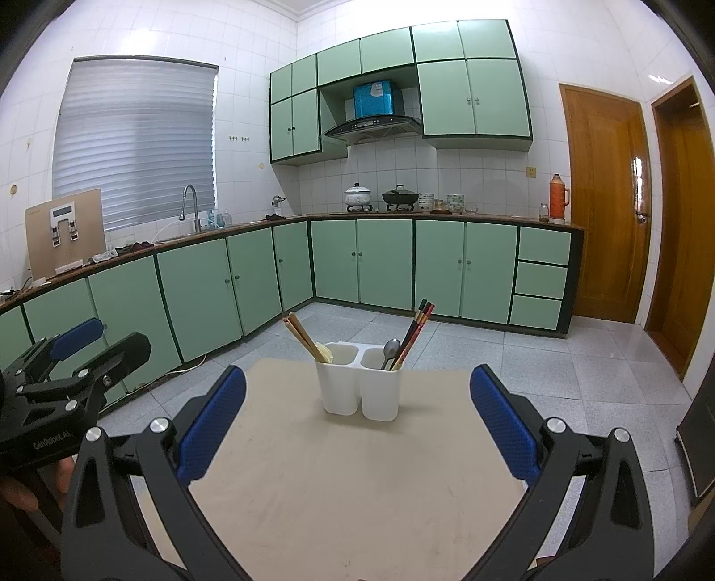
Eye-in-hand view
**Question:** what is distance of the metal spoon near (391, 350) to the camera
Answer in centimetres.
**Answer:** It's about 47.4 centimetres away.

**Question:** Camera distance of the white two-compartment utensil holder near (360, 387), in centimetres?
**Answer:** Depth: 45.1 centimetres.

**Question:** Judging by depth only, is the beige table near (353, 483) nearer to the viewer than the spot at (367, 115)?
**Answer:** Yes

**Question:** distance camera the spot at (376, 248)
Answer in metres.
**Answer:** I'd estimate 2.053 metres.

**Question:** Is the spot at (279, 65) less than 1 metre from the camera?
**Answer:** No

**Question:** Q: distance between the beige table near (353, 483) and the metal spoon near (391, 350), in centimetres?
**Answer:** I'd say 23.7 centimetres.

